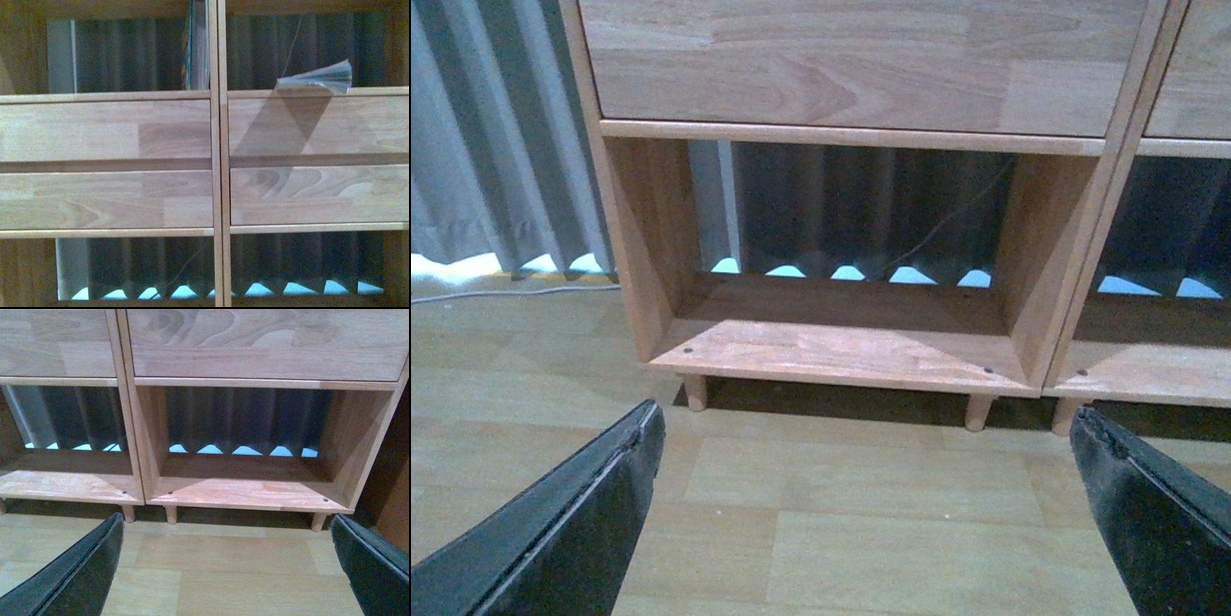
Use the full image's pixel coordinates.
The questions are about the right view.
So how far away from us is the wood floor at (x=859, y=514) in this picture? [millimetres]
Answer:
That's 694 millimetres.
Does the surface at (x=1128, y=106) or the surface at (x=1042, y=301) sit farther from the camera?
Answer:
The surface at (x=1042, y=301) is further.
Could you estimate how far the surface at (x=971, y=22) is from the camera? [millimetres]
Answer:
482 millimetres.
